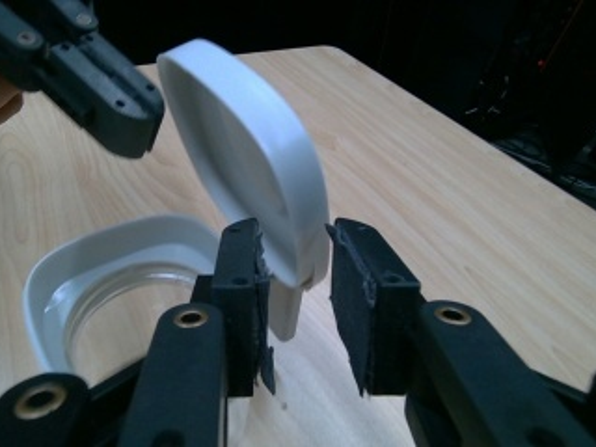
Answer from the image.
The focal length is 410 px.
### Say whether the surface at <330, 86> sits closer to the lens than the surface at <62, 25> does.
No

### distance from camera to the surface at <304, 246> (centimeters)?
13.5 cm

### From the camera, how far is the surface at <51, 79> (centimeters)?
13.1 cm

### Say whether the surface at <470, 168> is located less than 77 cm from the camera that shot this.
Yes

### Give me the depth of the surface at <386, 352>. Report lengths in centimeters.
7.8 cm

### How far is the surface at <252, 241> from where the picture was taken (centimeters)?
9.3 cm

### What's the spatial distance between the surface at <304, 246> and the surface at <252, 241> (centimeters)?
4.4 cm

